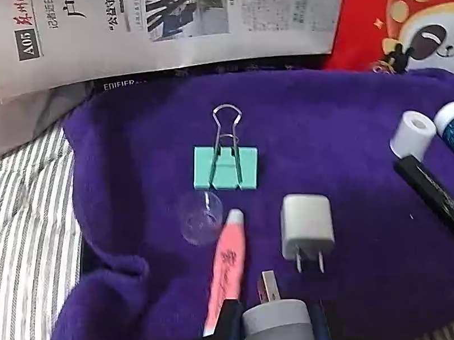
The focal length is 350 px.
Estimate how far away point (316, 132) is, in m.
0.265
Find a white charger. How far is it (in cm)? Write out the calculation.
Location: (306, 216)
Edge pixels: (307, 195), (307, 258)
Size in the image = 258 − 195 = 63 px
Real size ≈ 3.6 cm
Distance = focal length × real size ÷ size in the image = 350 × 3.6 ÷ 63 = 20.0 cm
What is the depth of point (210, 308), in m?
0.167
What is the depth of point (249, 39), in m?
0.234
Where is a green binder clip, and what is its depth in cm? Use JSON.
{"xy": [221, 168], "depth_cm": 21.8}
